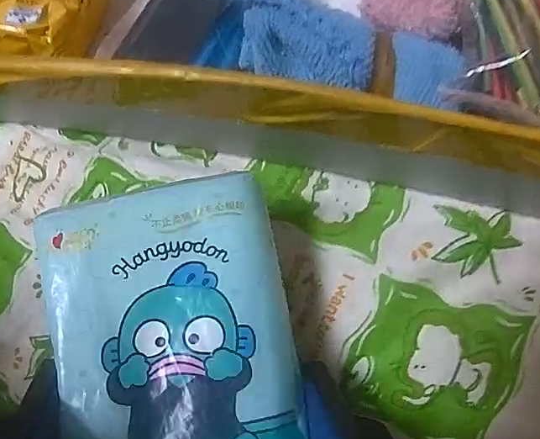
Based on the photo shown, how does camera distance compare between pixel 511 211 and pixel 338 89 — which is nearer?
pixel 338 89

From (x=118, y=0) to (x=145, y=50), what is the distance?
60 millimetres

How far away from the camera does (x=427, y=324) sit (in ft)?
0.414

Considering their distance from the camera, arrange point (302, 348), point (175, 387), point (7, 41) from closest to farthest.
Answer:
point (175, 387) → point (302, 348) → point (7, 41)

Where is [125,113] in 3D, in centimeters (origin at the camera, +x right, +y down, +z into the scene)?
(-4.0, -3.1, 14.1)

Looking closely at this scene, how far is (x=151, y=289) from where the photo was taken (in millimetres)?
105

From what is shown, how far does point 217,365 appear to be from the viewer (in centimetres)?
10.1

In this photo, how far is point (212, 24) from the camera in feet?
0.469

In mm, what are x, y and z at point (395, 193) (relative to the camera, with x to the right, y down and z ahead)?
(36, -8, 143)

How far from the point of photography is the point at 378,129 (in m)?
0.115

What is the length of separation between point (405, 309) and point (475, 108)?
0.053 meters

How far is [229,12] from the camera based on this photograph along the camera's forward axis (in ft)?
0.461

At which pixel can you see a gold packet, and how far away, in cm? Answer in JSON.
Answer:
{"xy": [19, 10], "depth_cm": 16.0}

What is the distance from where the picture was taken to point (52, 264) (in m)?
0.106

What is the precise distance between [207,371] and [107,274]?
30 millimetres

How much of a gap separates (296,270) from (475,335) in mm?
51

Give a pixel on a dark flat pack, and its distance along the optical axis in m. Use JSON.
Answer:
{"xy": [186, 4], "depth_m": 0.149}

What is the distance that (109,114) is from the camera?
14.5 cm

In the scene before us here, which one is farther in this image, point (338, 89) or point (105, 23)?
point (105, 23)
